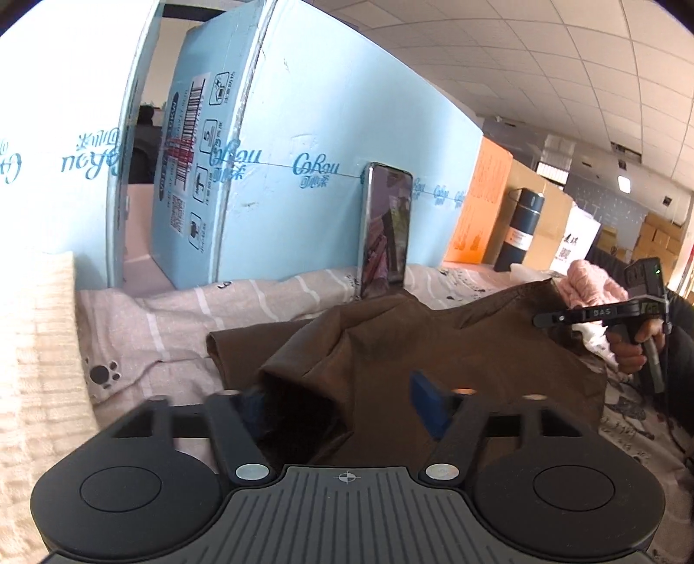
> depth from camera for the patterned bedsheet at (x=173, y=316)
Report lengths in centimetres. Leave out the unit.
19.7
> Ranking the phone at (x=386, y=230) and the pink knit at (x=595, y=287) by distance from the camera, which comes out farther?
pink knit
> How far back from the lens is the surface at (x=594, y=187) (centimetres)? Leave out the unit.
498.3
